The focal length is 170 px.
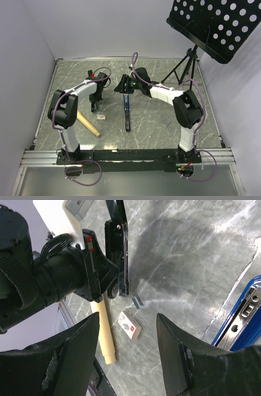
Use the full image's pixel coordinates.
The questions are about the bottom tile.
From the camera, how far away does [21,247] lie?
12.4 centimetres

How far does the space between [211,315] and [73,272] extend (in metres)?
0.186

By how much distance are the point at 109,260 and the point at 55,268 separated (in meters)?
0.101

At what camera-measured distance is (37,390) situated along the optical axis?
0.201ft

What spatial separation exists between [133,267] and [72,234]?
165 millimetres

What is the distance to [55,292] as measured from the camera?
199 millimetres

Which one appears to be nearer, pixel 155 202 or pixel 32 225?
pixel 155 202

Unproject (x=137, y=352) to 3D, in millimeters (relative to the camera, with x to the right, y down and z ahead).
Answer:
(15, 110, 342)

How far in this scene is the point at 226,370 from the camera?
1.61 inches

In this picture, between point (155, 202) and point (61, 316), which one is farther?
point (61, 316)

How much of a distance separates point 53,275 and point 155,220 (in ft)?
0.627

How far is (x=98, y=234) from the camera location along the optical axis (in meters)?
0.437

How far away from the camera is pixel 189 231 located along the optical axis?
0.769 feet

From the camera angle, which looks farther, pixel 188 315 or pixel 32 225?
pixel 32 225

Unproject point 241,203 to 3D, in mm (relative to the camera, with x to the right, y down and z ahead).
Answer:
(125, -106, 183)

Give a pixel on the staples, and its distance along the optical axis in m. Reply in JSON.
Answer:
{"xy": [137, 302], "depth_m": 0.332}

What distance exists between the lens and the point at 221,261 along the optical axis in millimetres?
204

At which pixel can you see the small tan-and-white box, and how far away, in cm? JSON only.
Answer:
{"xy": [130, 325], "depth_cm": 32.8}

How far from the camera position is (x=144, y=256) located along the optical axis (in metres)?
0.308
